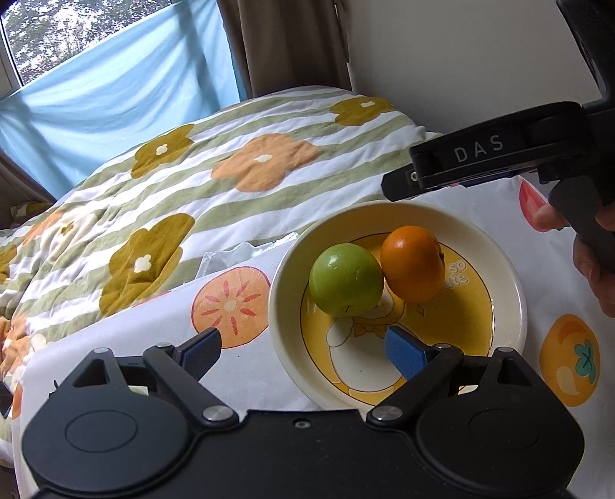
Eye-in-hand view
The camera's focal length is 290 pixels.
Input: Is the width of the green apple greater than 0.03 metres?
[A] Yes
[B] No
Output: [A] Yes
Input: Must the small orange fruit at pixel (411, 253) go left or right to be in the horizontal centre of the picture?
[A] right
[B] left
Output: [B] left
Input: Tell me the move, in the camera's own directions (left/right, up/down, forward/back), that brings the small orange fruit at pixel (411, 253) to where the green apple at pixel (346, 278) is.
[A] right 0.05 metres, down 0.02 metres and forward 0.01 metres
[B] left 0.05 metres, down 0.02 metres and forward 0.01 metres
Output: [B] left 0.05 metres, down 0.02 metres and forward 0.01 metres
